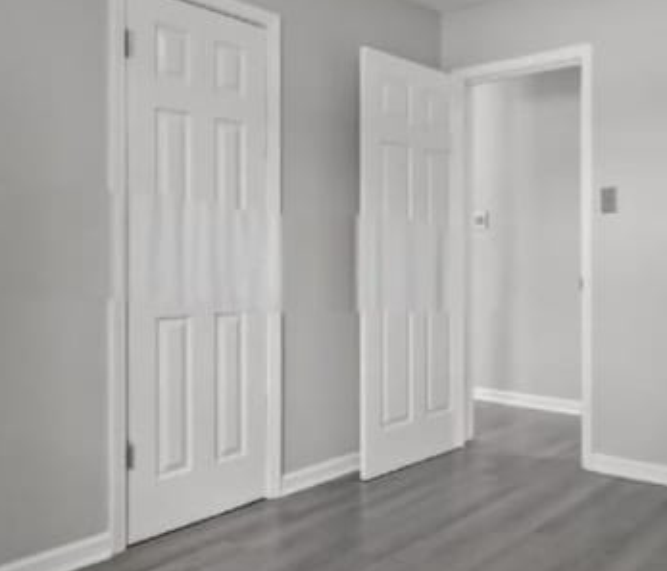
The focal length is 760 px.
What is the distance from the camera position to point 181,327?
2982 millimetres

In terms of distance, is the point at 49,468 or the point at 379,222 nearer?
the point at 49,468

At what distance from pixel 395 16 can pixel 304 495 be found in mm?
2550

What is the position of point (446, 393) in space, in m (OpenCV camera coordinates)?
(0.63, 0.60, 4.29)

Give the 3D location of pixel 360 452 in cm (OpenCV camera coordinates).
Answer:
(13, 83, 380)

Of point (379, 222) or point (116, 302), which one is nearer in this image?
point (116, 302)

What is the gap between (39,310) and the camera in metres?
2.49

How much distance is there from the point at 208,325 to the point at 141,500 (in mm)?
720

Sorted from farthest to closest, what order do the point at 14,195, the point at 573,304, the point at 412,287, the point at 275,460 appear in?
the point at 573,304, the point at 412,287, the point at 275,460, the point at 14,195

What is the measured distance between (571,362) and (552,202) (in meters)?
1.13

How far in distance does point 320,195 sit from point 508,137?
8.33 ft

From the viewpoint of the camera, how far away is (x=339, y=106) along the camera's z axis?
374 cm

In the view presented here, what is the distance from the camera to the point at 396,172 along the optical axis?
3.90 meters

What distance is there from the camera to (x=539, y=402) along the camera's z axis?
5.54 m

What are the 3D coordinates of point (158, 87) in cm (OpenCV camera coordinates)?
(-67, -76, 286)

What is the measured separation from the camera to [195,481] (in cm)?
305

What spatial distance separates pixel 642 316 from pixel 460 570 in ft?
5.70

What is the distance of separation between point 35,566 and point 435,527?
151 centimetres

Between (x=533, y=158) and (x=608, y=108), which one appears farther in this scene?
(x=533, y=158)

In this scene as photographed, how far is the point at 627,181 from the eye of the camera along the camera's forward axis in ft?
12.4

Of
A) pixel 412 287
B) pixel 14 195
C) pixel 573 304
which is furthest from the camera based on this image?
pixel 573 304

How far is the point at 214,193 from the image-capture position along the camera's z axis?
3.08 meters

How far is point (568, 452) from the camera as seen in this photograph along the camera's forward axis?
14.0 feet
